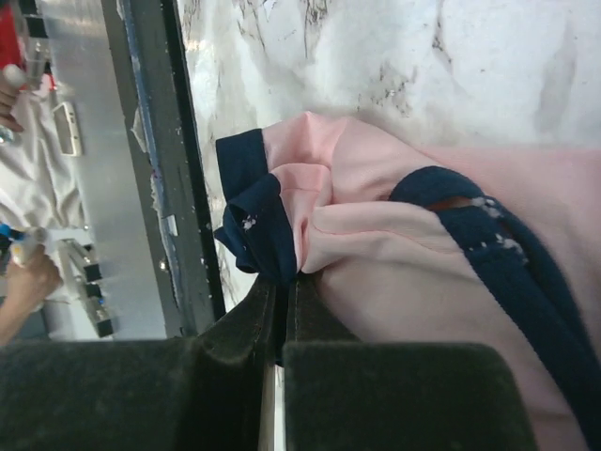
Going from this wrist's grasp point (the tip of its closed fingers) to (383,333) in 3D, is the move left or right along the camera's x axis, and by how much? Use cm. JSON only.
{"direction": "right", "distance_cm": 2.8}

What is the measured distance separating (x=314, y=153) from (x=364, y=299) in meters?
0.050

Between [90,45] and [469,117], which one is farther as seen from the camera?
[90,45]

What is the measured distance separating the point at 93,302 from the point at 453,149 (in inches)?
32.69

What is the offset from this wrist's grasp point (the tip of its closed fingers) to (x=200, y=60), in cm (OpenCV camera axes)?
(-4.8, -10.8, 4.4)

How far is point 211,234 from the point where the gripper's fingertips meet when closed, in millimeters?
114

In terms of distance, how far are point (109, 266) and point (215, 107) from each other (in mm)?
482

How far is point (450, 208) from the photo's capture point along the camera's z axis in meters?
0.076

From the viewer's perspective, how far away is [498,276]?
69 mm

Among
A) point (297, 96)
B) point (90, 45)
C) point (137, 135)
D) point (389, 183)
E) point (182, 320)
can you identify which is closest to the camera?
point (389, 183)

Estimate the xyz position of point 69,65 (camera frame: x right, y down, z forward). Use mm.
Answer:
(-318, -221, 498)

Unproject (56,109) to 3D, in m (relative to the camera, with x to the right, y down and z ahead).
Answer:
(-0.412, -0.197, 0.610)

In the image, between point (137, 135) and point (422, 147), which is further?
point (137, 135)

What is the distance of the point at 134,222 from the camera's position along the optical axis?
1.242ft

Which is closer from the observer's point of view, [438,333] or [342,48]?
[438,333]

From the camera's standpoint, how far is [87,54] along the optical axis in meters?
0.399

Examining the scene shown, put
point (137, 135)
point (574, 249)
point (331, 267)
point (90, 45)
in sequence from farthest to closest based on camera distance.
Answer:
point (90, 45), point (137, 135), point (331, 267), point (574, 249)

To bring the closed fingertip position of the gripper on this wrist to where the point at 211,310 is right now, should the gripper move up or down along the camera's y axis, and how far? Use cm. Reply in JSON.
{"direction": "down", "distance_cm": 4.0}

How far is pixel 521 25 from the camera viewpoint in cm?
7.6

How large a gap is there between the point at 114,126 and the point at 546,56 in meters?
0.384

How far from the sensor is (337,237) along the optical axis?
98mm

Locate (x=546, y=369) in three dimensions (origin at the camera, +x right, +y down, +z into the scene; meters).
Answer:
(0.049, 0.029, 0.074)

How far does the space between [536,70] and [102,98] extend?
0.410 meters

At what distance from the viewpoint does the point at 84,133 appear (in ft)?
1.705

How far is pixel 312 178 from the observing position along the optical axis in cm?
11.8

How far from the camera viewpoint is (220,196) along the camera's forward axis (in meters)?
0.208

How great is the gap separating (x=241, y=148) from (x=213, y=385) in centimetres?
9.0
